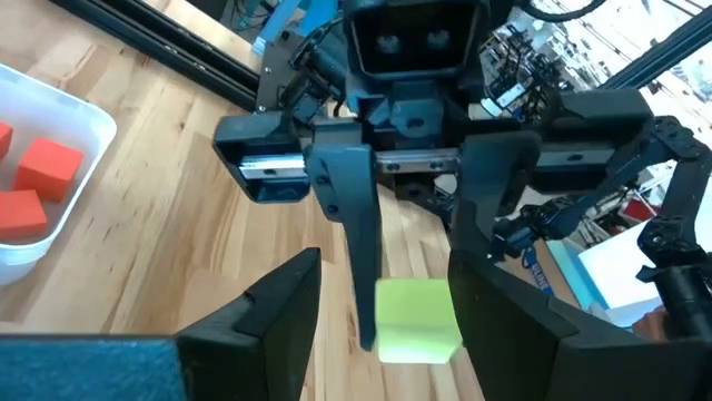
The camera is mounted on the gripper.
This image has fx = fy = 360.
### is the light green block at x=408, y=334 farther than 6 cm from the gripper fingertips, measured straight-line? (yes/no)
No

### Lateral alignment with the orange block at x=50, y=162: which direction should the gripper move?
Left

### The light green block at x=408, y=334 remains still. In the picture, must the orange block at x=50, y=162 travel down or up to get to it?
Down

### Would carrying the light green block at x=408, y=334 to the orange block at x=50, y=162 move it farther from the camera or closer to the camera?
Farther

